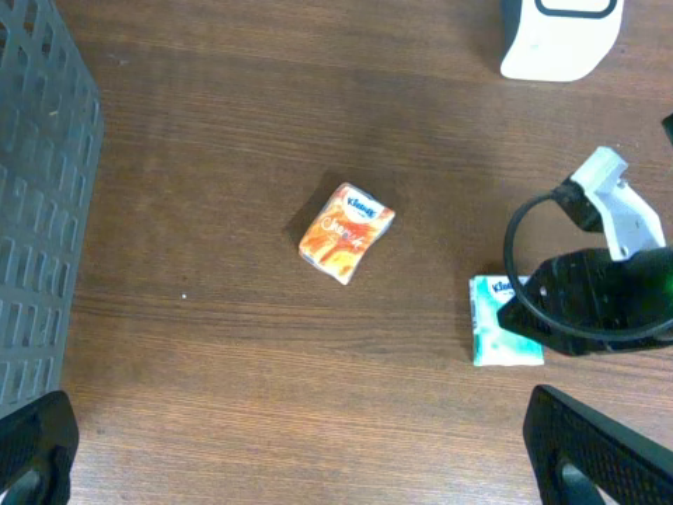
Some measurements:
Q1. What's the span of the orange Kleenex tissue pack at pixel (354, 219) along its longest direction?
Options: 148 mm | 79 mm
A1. 79 mm

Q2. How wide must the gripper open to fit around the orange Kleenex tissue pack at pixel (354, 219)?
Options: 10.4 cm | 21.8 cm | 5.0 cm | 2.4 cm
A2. 5.0 cm

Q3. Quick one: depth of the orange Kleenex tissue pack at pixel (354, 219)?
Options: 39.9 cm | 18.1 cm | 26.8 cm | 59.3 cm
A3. 39.9 cm

